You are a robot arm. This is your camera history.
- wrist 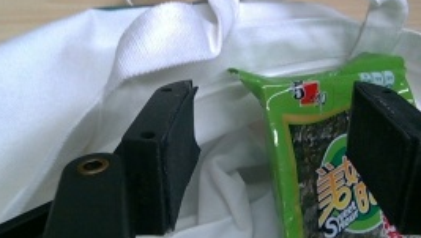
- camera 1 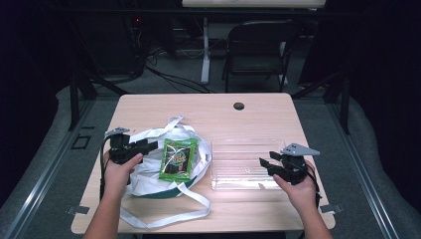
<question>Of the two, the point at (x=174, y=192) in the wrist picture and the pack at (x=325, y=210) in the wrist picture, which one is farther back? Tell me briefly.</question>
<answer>Probably the pack at (x=325, y=210) in the wrist picture.</answer>
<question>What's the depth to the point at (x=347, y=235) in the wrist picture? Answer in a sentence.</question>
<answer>It's roughly 6.5in from the lens.</answer>
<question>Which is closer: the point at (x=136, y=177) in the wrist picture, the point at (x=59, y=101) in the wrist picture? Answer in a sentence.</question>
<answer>It looks like the point at (x=136, y=177) in the wrist picture is nearer.</answer>
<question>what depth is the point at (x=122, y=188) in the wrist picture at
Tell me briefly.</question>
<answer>2.7in from the camera.</answer>
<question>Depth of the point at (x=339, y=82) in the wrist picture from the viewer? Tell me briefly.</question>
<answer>6.7in, roughly.</answer>
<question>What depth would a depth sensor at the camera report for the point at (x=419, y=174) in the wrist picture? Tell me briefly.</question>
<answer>2.9in.</answer>
